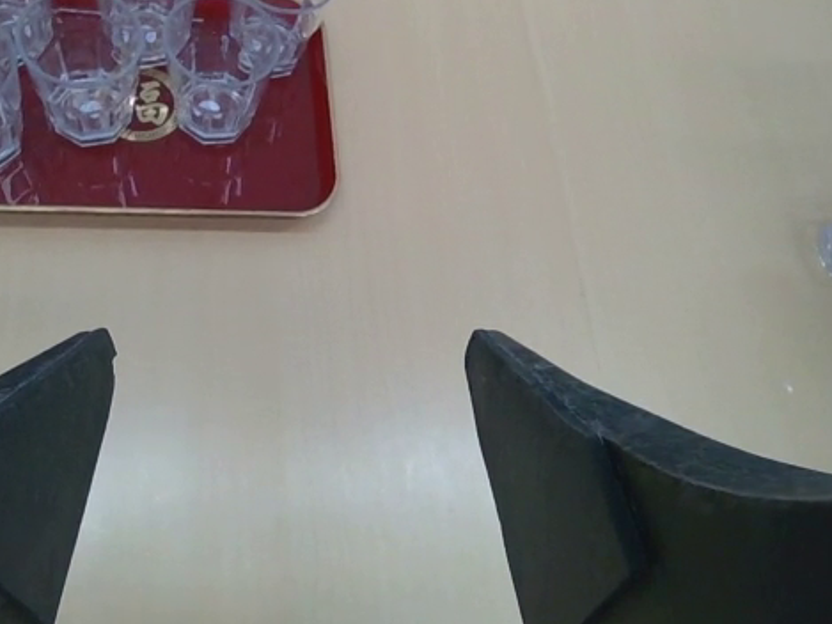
Question: Which side of the image is free of the gold emblem at (155, 103), left or right? Answer in JSON.
Answer: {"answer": "right"}

Question: If you cut the photo in half but wanted to keep the gold emblem at (155, 103), which half would you throw away, right or left? Answer in JSON.
Answer: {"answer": "right"}

